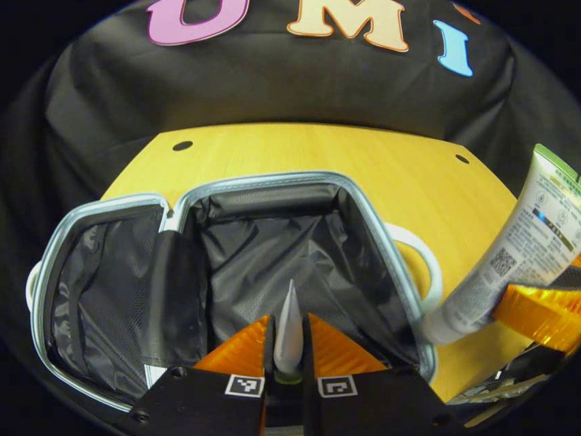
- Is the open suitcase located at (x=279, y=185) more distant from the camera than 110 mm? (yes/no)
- yes
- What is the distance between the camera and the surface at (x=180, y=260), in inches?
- 7.7 in
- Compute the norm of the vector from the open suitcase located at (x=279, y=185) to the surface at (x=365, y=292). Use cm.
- 17.8 cm
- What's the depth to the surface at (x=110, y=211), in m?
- 0.237 m
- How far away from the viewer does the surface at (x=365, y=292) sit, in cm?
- 21.9 cm
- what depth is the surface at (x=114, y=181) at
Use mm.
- 389 mm
